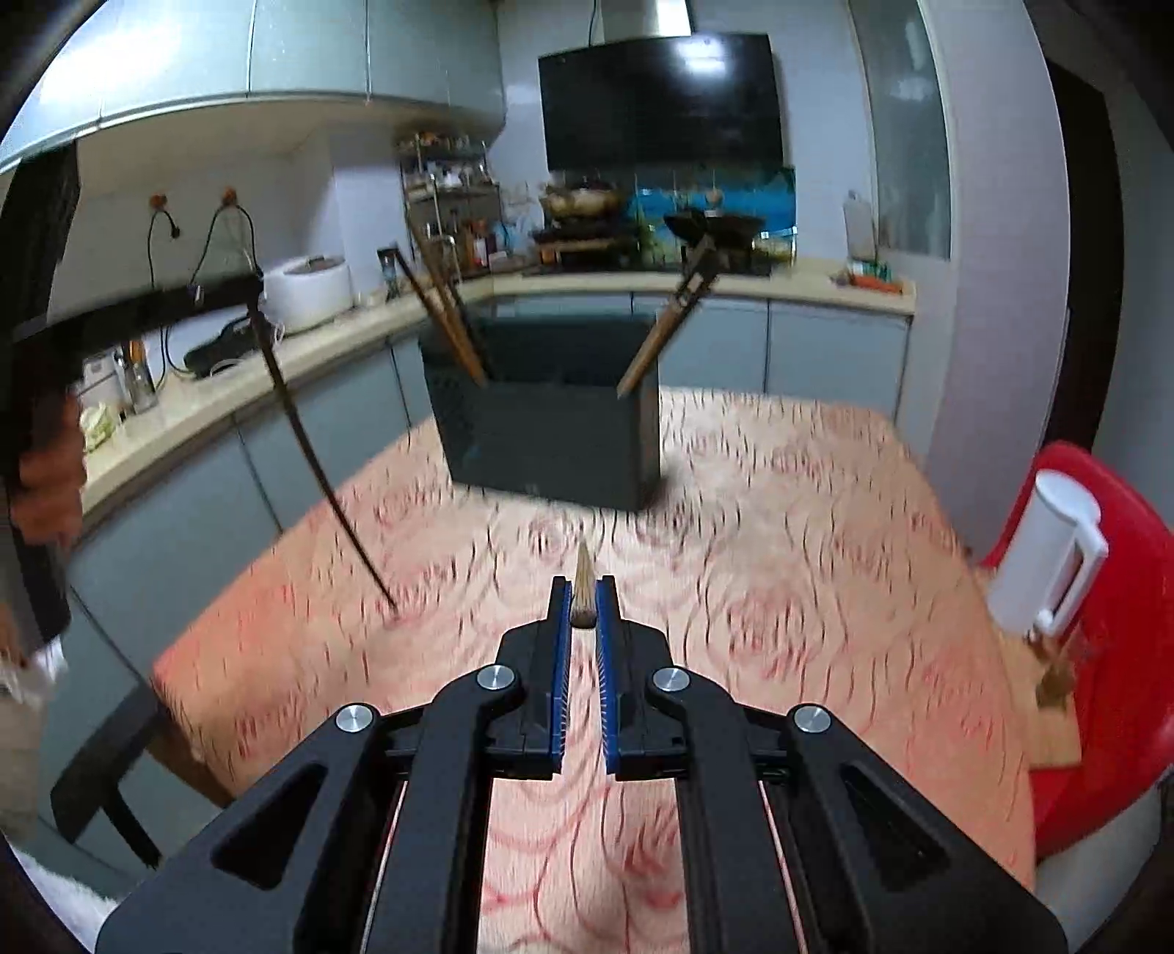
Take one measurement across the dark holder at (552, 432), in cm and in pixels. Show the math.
Physical size ≈ 15.9 cm
Edges: (538, 321), (542, 497)
Size in the image = √((542 - 538)² + (497 - 321)²) = 176 px
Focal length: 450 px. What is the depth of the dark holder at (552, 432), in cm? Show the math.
Depth = focal length · physical size / size in the image = 450 · 15.9 / 176 = 40.7 cm
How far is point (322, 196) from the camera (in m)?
1.043
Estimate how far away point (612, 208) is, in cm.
123.7
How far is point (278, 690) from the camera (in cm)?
24.2
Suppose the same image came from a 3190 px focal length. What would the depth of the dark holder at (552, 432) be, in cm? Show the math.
Depth = focal length · physical size / size in the image = 3190 · 15.9 / 176 = 288.2 cm
